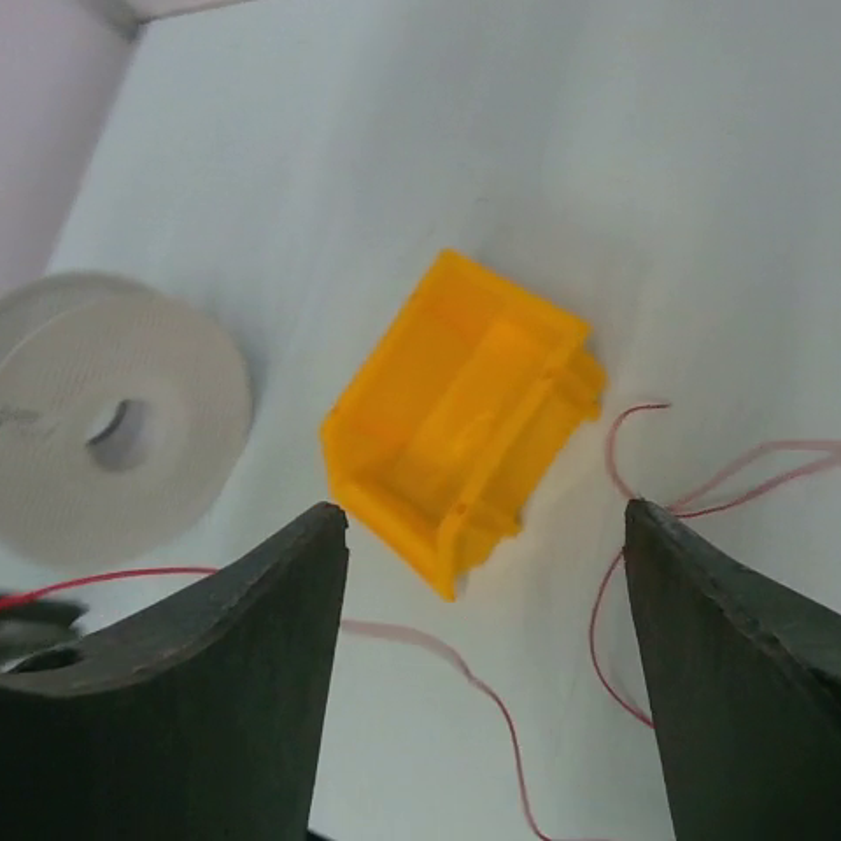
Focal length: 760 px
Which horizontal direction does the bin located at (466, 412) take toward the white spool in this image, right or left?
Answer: Left
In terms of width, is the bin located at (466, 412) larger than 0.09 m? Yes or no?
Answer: Yes
